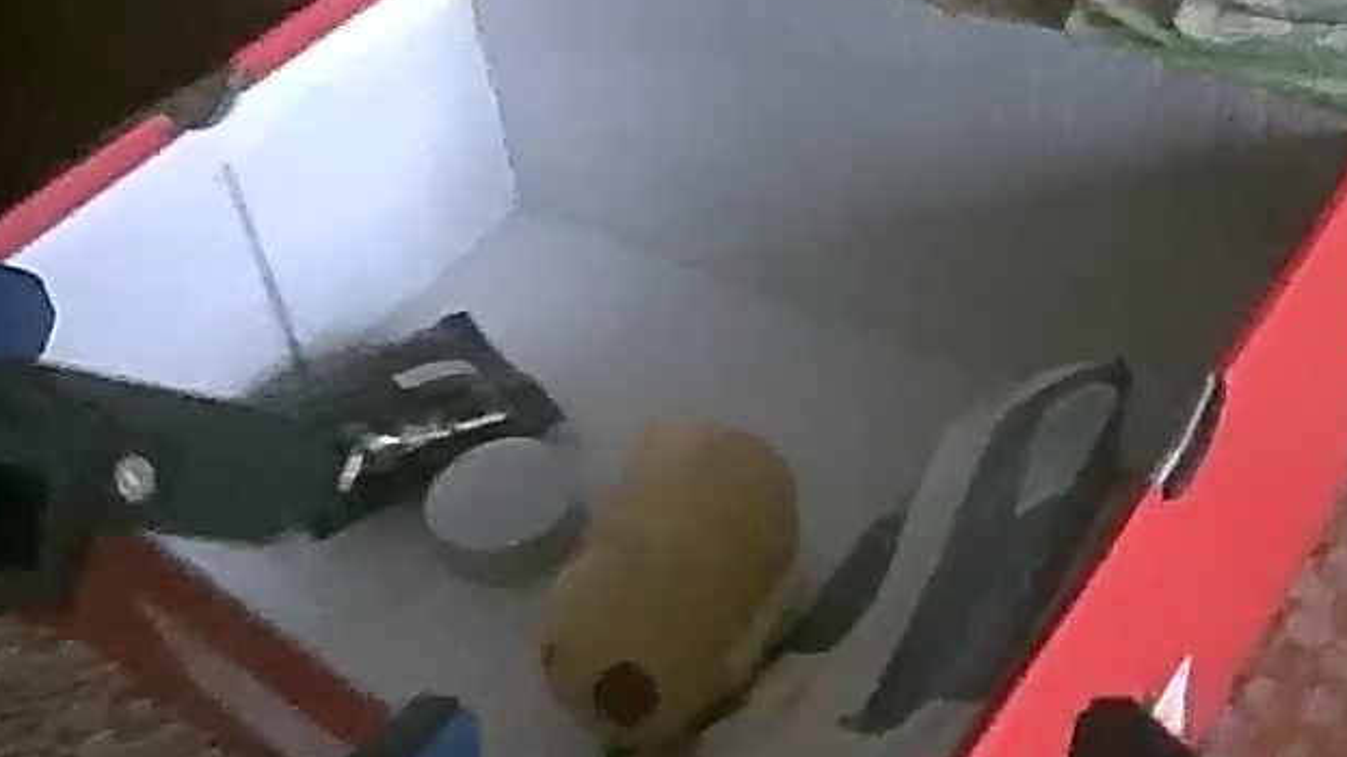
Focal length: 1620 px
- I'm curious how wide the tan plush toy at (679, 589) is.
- About 1.8 inches.
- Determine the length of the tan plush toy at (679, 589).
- My estimate is 2.9 inches.
